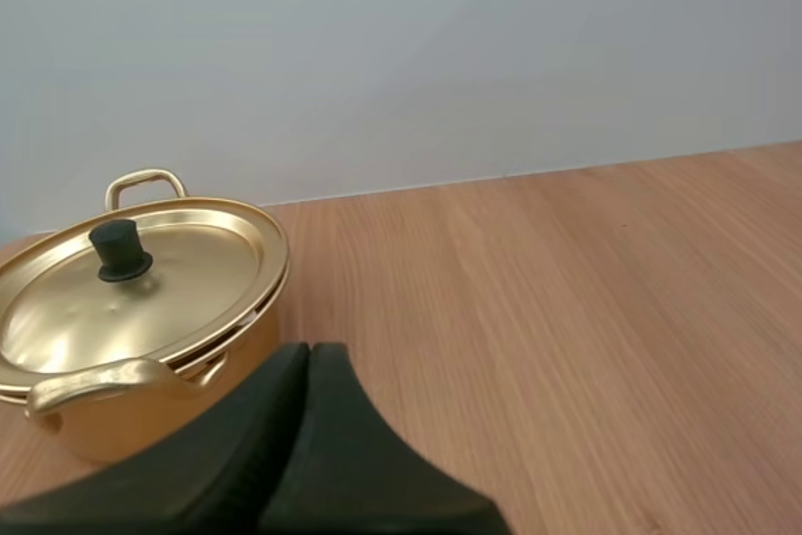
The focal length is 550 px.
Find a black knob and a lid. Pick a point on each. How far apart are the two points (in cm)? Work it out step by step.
Black knob: pixel (116, 238), depth: about 27.2 cm
Lid: pixel (151, 280), depth: about 27.9 cm
Difference in the image plane: about 2.6 cm
Depth difference = 27.9 - 27.2 = 0.7 cm
Distance = sqrt(difference in the image plane^2 + depth difference^2) = sqrt(2.6^2 + 0.7^2) = 2.7 cm
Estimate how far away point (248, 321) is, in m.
0.250
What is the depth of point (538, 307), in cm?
34.2
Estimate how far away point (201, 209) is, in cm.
35.0
